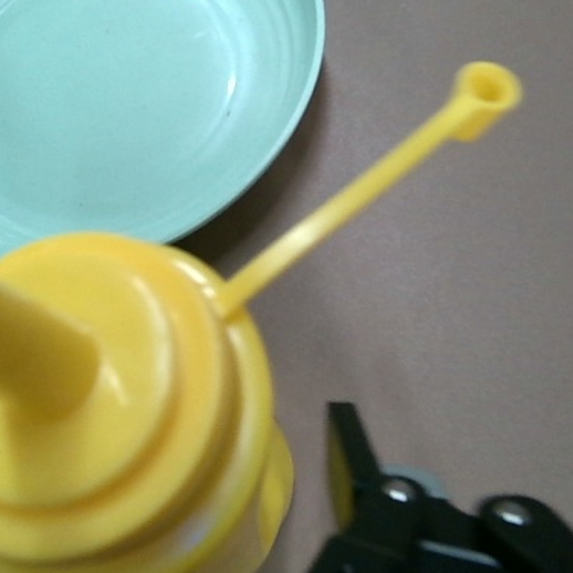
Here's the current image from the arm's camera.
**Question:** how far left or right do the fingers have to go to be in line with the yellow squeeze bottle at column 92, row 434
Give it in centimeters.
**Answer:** 1.0 centimeters left

